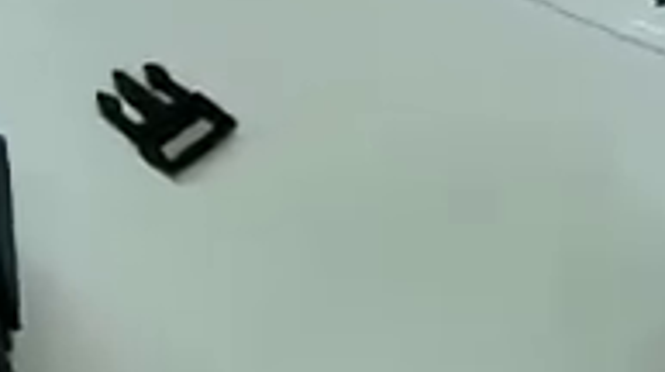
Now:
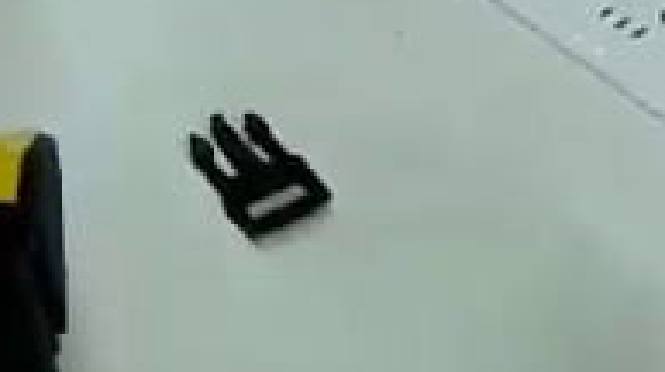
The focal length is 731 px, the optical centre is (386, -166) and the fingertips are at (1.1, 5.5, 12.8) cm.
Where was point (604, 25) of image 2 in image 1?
out of view
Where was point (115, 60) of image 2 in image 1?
[16, 42]
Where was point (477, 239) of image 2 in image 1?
[386, 141]
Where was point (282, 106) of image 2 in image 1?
[173, 55]
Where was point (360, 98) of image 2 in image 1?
[253, 37]
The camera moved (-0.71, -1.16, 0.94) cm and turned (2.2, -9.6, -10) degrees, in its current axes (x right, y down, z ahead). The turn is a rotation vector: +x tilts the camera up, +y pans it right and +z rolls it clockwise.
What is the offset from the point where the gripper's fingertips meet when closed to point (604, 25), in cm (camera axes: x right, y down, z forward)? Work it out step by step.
In image 1: out of view, so can't triangulate
Depth ≈ 20.8 cm
Right of the camera ≈ 6.6 cm
Down from the camera ≈ 5.8 cm
Offset = (right, down, depth) - fingertips = (6.6, 5.8, 20.8) - (1.1, 5.5, 12.8) = (5.5, 0.3, 8.0) cm
Between the fingers? no
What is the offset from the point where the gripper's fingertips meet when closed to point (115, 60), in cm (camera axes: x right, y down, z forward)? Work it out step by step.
In image 1: (16, 42)
Lens distortion: large, but it has little effect on this depth
Corrected for the turn = (16, 42) rotated by (-2.2, 9.6, 10) degrees = (126, 3)
Disparity in y = 3 - 60 = -57 px
Pixels from centre = 3 - (-166) = 169 px
Depth = (focal length × move down - pixels from centre × move ahead) / disparity = (731 × (-1.16) - 169 × 0.94) / (-57) = (-847.96 - 158.86) / (-57) = -1006.82 / (-57) = 17.7 cm
Right of the camera ≈ -7.2 cm
Down from the camera ≈ 6.0 cm
Offset = (right, down, depth) - fingertips = (-7.2, 6.0, 17.7) - (1.1, 5.5, 12.8) = (-8.3, 0.5, 4.9) cm
Between the fingers? no
